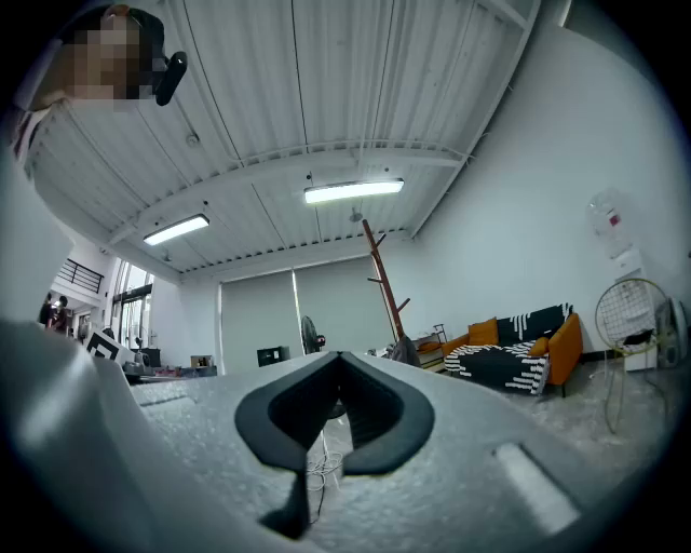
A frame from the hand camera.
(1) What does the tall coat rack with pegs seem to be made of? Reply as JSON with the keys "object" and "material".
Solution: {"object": "coat rack", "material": "wood"}
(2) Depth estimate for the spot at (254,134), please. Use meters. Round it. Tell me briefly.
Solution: I'd say 1.1 m.
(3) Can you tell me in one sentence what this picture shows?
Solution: A fisheye view from low down shows a white-walled room with a corrugated ceiling, lit lamps, an orange sofa with a black and white throw, a leaning coat rack and fans, with black gripper fingers in the foreground and a person with a blurred face at the upper left.
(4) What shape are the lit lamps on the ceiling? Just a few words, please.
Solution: Long, narrow rectangles
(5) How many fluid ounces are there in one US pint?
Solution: There are 16 US fluid ounces in one US pint.
